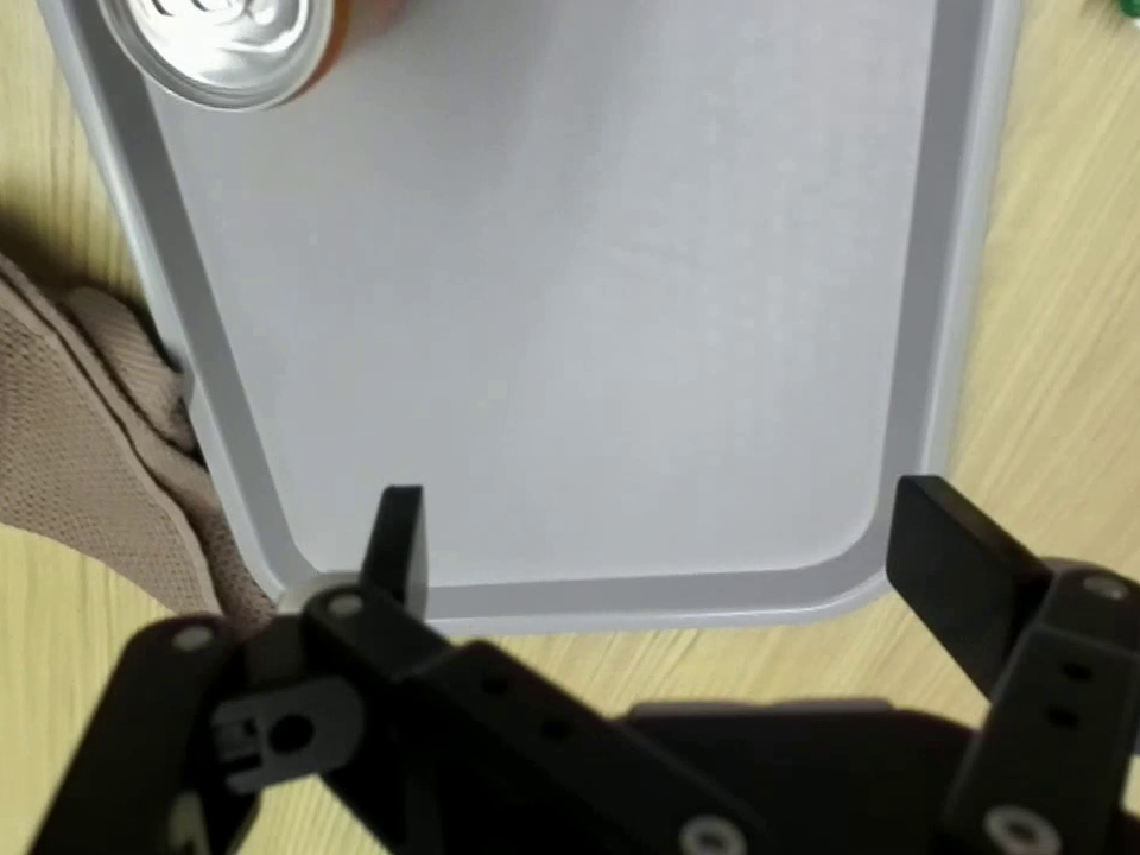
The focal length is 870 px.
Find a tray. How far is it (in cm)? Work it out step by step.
Pixel: (559, 277)
Endpoints: (153, 316), (969, 316)
Size in the image = 969 - 153 = 816 px
Real size ≈ 30.4 cm
Depth = focal length · real size / size in the image = 870 · 30.4 / 816 = 32.4 cm
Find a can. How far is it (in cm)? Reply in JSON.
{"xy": [236, 55], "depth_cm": 19.9}
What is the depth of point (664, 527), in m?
0.393
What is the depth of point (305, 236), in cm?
33.2
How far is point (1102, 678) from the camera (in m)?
0.088
